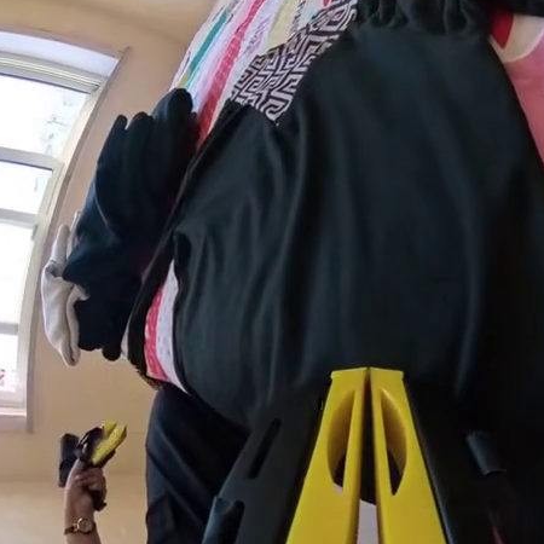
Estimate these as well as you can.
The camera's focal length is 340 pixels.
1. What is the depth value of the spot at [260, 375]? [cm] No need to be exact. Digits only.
32
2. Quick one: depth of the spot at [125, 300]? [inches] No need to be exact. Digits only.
35
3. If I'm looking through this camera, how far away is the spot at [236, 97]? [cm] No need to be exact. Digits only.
59
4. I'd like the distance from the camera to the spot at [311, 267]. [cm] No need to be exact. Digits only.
30
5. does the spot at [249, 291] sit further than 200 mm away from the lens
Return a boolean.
True
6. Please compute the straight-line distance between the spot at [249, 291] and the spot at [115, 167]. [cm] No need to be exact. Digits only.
57
